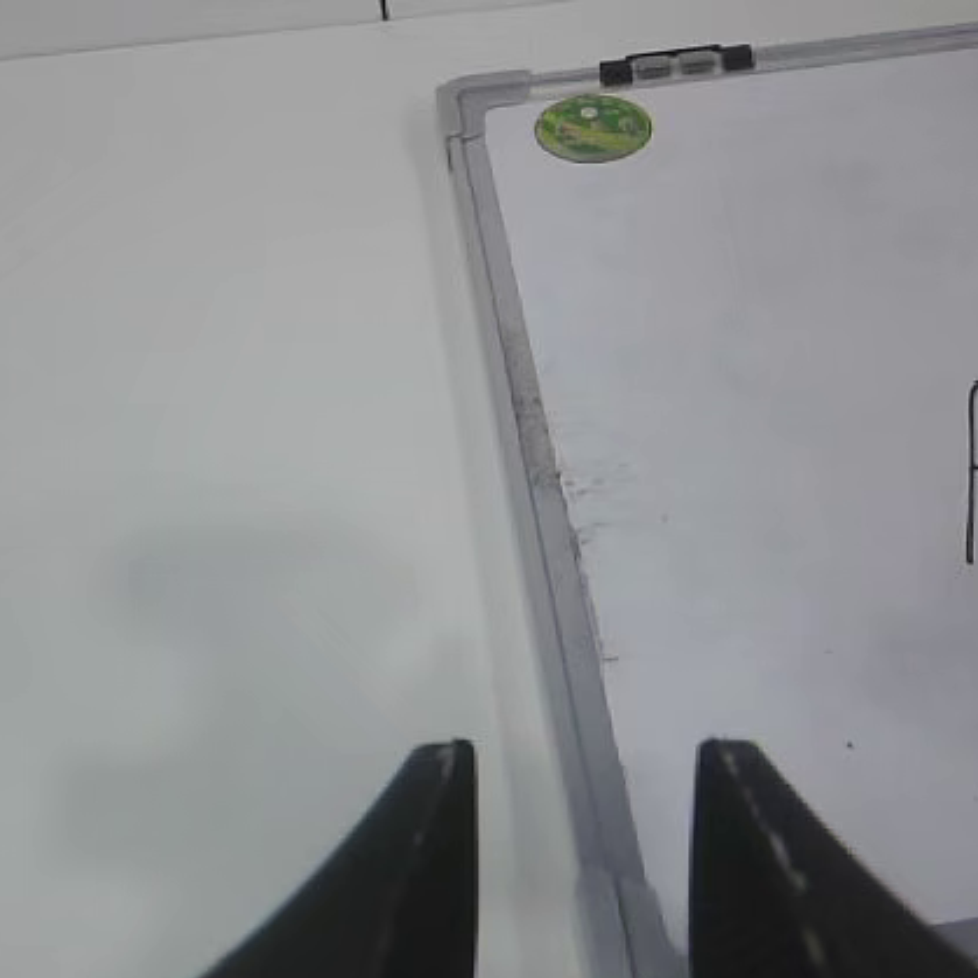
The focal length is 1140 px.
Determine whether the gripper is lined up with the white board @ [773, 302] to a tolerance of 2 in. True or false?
False

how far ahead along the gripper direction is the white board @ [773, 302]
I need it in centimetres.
36.6

